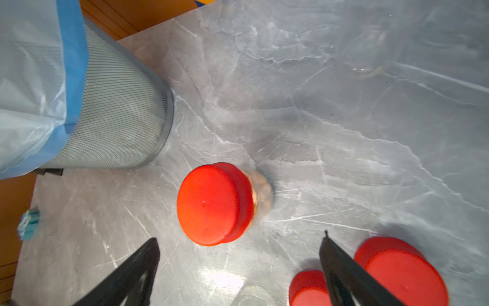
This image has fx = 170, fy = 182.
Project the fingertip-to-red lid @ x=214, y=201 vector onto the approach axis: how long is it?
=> 0.049 m
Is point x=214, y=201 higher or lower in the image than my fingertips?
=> higher
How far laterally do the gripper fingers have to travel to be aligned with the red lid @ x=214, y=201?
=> 0.022 m to the left
